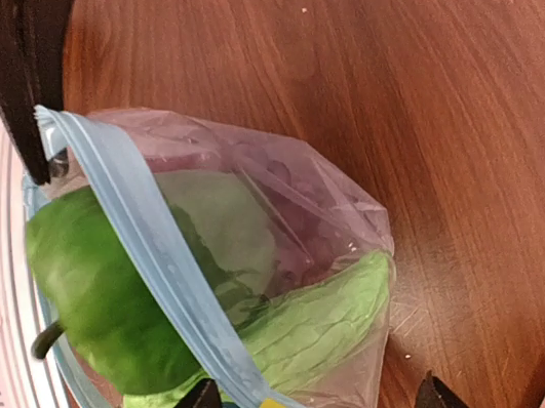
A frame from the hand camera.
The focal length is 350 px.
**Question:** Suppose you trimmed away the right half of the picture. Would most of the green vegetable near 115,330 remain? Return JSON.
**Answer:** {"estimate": "yes"}

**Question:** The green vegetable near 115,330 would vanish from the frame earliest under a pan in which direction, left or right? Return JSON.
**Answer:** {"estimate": "right"}

